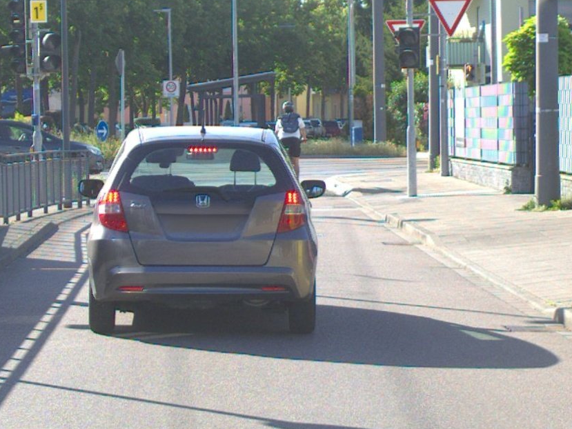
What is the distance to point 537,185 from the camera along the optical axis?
40.8 metres

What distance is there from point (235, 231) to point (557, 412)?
3983 millimetres

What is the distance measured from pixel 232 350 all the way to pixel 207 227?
90 cm

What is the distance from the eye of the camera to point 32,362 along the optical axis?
15.2m

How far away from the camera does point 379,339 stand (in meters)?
17.1

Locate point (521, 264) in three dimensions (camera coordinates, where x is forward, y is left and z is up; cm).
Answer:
(2486, -247, -52)

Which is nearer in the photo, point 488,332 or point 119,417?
point 119,417

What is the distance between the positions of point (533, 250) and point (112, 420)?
49.0ft

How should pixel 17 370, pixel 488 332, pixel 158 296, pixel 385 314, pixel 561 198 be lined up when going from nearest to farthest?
pixel 17 370 → pixel 158 296 → pixel 488 332 → pixel 385 314 → pixel 561 198

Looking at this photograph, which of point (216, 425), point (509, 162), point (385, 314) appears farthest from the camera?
point (509, 162)

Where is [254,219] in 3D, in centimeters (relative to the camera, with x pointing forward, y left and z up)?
(1638, 22, -4)

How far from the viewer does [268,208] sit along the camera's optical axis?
53.6 feet

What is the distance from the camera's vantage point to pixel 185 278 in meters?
16.3

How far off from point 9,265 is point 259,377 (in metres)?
9.18

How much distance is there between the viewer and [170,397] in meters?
13.4

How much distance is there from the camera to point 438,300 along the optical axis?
68.2 ft

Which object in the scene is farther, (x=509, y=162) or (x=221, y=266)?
(x=509, y=162)

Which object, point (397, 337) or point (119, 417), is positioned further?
point (397, 337)

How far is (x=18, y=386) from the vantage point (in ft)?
45.5

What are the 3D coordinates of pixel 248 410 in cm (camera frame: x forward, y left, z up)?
(1287, 21, -105)

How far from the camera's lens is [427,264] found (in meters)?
25.6

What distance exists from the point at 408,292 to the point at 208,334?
4.66 meters

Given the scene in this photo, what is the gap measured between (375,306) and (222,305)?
374 centimetres
